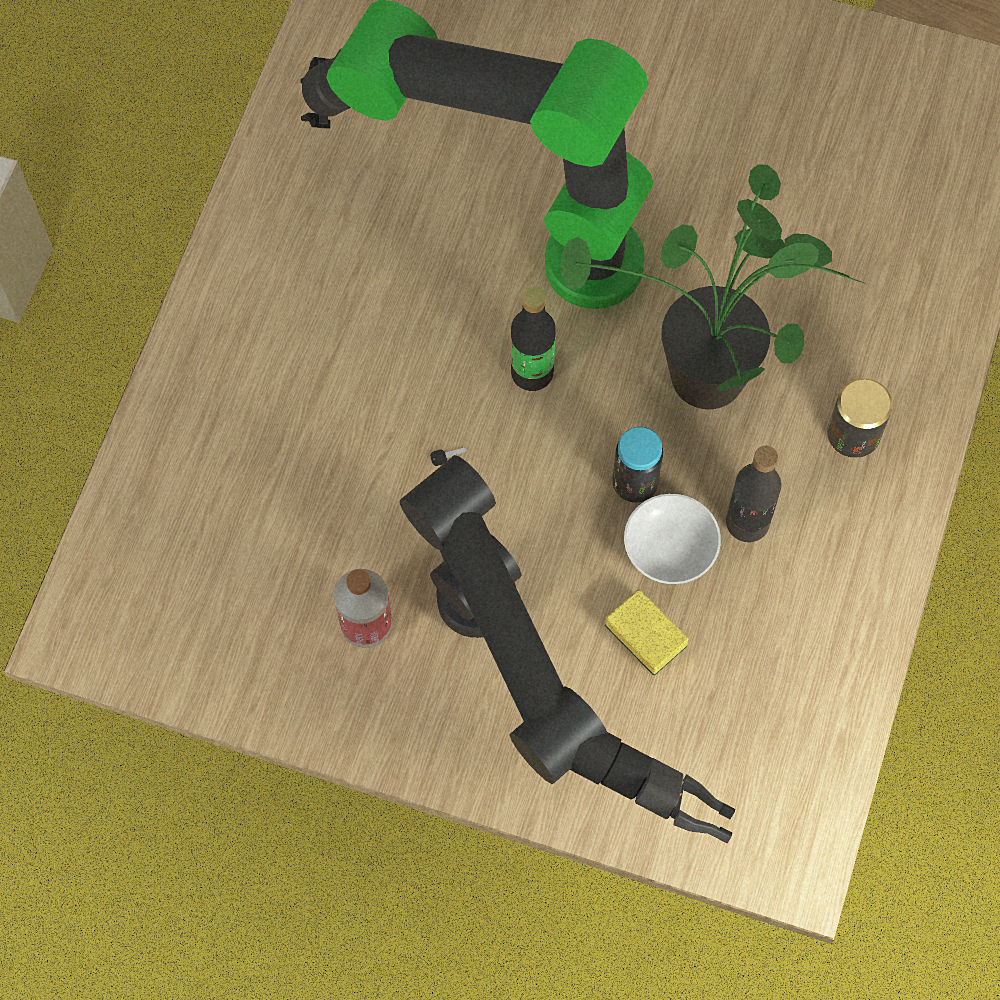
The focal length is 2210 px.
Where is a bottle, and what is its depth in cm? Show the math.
Pixel: (363, 608)
Endpoints: (338, 613), (388, 602)
Apparent size = sqrt((388 - 338)**2 + (613 - 602)**2) = 51 px
Physical size ~ 6.6 cm
Distance from the camera = focal length * physical size / apparent size = 2210 * 6.6 / 51 = 286.0 cm
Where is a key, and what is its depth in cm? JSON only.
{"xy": [443, 456], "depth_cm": 304.9}
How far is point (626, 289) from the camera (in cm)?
311.1
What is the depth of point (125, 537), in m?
3.011
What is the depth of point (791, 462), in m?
3.047
